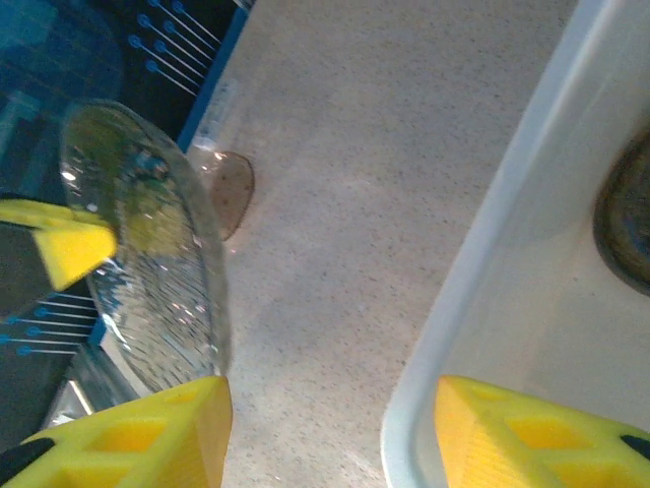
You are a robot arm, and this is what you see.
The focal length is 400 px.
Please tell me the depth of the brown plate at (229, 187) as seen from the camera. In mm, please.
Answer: Roughly 596 mm
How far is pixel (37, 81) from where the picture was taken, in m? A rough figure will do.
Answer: Roughly 0.58 m
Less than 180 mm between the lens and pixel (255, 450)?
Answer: No
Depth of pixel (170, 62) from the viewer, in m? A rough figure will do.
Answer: Roughly 0.70 m
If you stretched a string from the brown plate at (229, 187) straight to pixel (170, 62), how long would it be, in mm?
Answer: Roughly 291 mm
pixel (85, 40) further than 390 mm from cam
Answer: Yes
